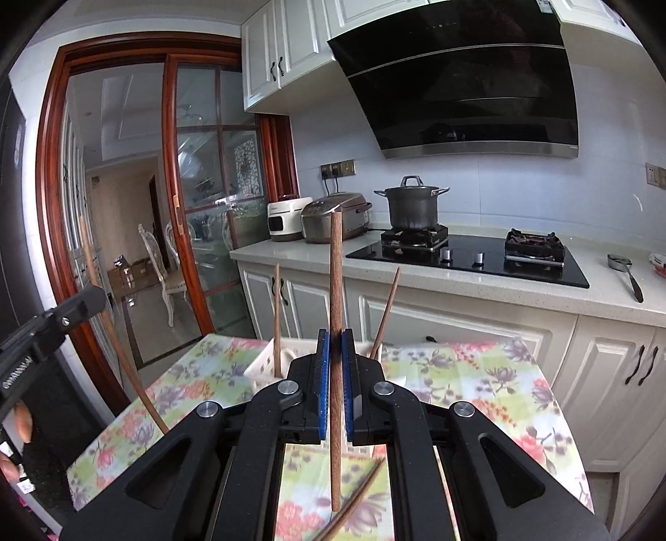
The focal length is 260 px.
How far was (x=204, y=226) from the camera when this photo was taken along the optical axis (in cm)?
137.0

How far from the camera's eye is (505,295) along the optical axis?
1.685 ft

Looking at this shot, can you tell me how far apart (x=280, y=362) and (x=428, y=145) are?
1037 millimetres

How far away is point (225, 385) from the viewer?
0.455 m

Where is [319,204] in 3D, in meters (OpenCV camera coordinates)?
(-0.070, -0.329, 1.158)

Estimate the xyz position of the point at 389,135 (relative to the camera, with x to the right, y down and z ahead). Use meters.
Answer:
(0.245, -0.622, 1.006)

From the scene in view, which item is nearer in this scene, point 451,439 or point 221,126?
point 451,439

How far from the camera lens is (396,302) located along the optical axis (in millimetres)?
768

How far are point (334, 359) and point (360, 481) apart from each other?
0.257m

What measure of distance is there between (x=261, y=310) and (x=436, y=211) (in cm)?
101.7

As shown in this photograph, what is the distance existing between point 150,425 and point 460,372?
0.597 metres

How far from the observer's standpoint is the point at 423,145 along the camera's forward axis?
3.160 feet

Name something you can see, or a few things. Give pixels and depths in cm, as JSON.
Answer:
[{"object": "floral tablecloth", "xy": [478, 374], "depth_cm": 39.6}, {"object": "white slotted utensil basket", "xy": [266, 366], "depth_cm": 31.1}]

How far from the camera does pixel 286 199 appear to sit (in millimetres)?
1411

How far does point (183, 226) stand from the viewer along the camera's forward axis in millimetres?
1215

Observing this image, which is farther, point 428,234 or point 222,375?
point 428,234

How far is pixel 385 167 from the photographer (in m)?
1.232

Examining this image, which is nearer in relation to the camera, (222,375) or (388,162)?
(222,375)
